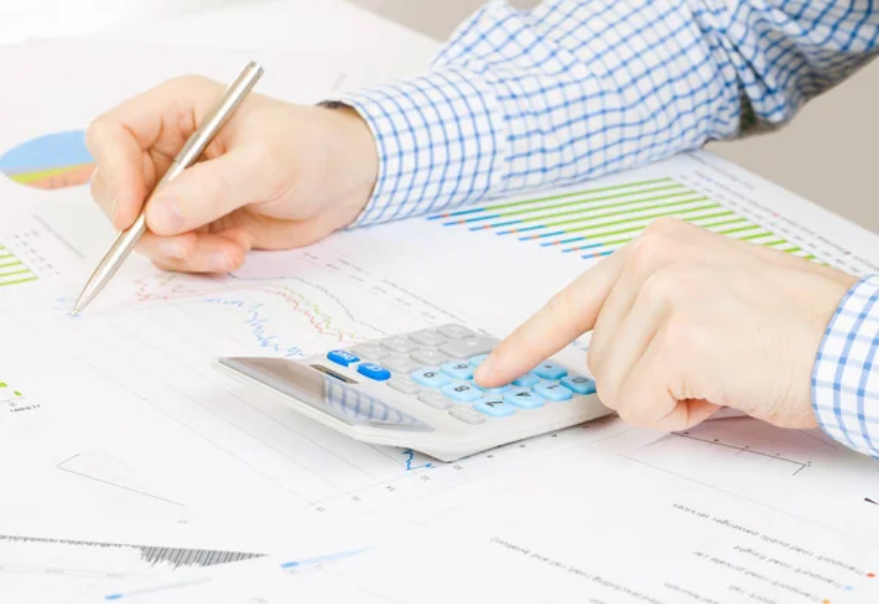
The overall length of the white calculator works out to 13.9 centimetres.
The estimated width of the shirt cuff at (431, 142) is 8.2 centimetres.
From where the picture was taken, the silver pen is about 82.4 centimetres away.
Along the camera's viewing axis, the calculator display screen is 68.7 centimetres out.
